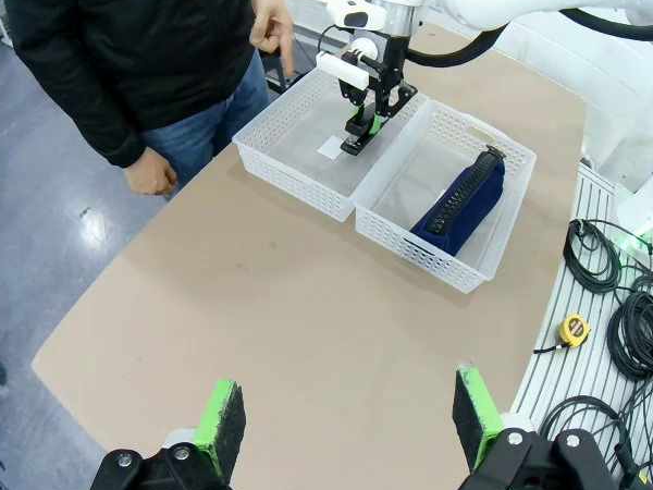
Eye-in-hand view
What's the camera depth reading for the surface at (229,195)? (in inches) Leave out the unit.
24.0
Which sits further from the lens, the surface at (381,72) or the surface at (556,217)?
surface at (556,217)
Has the yellow tape measure at (571,329) got more than 20 inches of space between it and the camera?
Yes.
How far does the surface at (381,9) lie from the point of view of this shot? (in inches) Leave out the unit.
16.9
At what distance from the camera does the pouch at (459,201) appear? (in inches) Leave out the unit.
20.4
Range to the surface at (13,150)? (in inches) Leave out the unit.
71.4
distance the yellow tape measure at (571,329) and the pouch at (459,201)
(in inches) Leave out the unit.
15.1
what depth is the surface at (235,303) at
(in inches) Leave out the unit.
20.5
